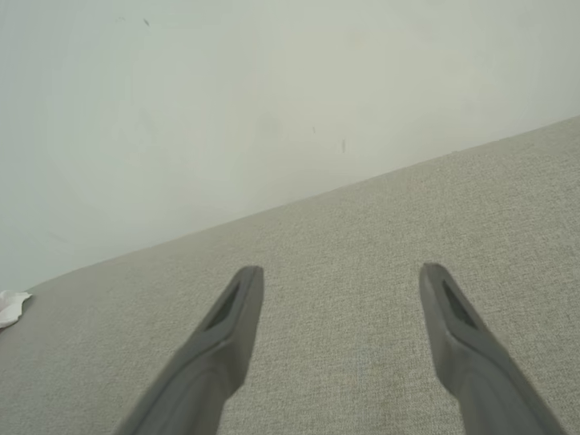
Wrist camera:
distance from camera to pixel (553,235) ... 23 centimetres
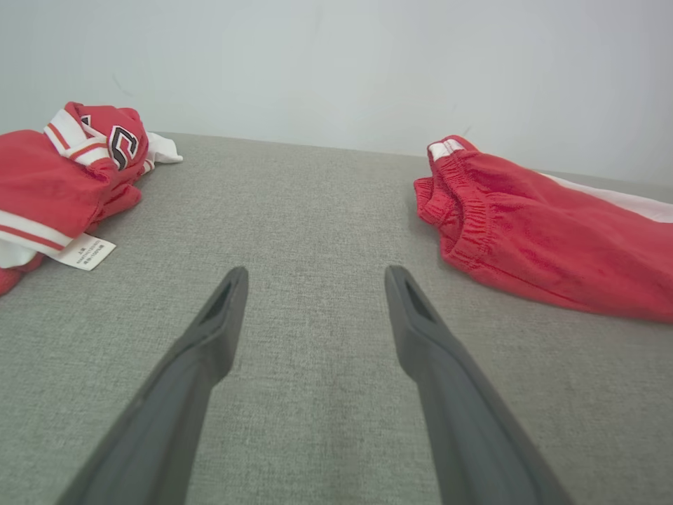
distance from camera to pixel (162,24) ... 50 centimetres
